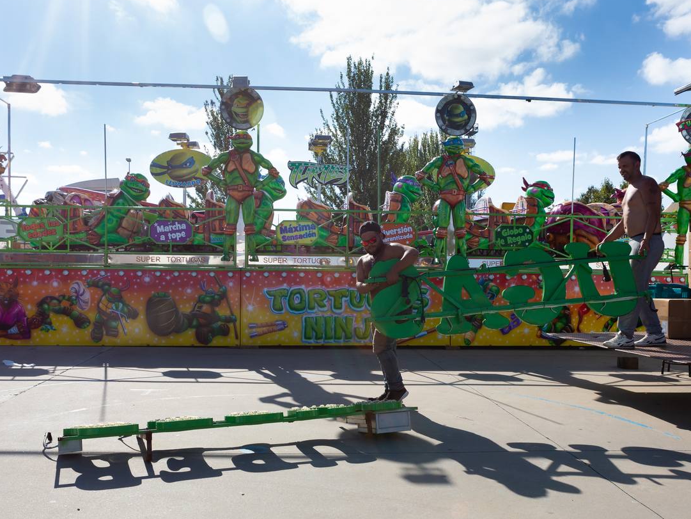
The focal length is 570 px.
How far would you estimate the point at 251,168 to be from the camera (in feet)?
37.4

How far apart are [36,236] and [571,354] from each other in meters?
11.7

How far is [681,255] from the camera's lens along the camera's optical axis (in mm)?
13013

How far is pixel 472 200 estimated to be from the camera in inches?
1389

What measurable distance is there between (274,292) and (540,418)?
6.09m

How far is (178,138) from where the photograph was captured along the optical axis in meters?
21.4

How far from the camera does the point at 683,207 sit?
41.3 feet

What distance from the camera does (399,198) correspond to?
48.8 feet

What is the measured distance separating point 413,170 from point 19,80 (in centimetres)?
2672

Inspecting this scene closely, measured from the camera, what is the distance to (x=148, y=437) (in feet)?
14.8

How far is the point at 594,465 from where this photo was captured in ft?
14.7

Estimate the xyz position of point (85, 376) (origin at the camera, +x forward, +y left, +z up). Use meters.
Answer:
(7.93, 3.61, -1.62)

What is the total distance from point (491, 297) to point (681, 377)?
3.64 metres

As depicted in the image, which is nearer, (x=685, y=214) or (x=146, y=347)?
(x=146, y=347)

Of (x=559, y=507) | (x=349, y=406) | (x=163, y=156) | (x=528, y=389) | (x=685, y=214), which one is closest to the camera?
(x=559, y=507)

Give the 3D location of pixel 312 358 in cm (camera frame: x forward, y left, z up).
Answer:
(979, 57, -170)

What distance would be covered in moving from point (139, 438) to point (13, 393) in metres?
3.07

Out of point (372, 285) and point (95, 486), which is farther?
point (372, 285)

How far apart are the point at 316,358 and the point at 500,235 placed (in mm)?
5285

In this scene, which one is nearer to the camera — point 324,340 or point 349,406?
point 349,406

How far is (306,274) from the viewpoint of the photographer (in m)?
10.9

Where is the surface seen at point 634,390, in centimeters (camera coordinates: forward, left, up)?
(757, -387, -175)

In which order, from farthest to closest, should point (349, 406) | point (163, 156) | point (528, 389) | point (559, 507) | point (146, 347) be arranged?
point (163, 156) → point (146, 347) → point (528, 389) → point (349, 406) → point (559, 507)
